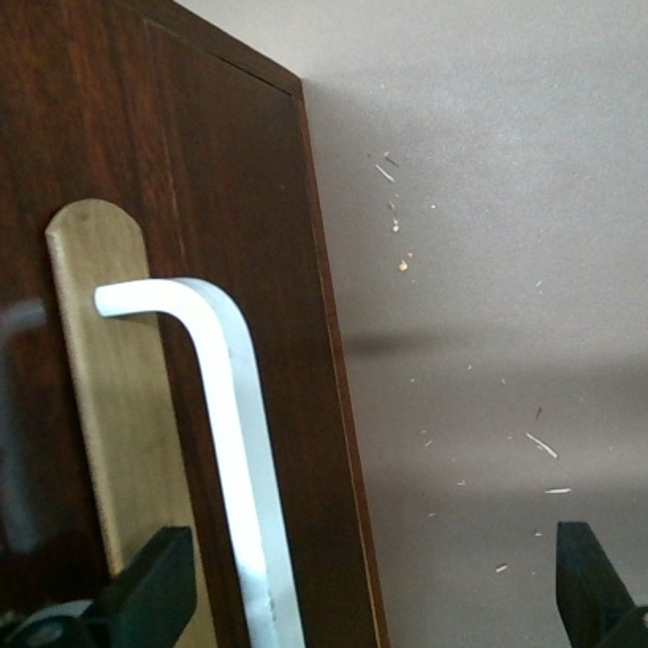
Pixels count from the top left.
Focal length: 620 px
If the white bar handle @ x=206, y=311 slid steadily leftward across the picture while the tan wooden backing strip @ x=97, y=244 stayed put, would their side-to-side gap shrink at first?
yes

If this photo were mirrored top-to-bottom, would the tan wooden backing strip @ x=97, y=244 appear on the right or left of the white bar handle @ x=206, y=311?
left

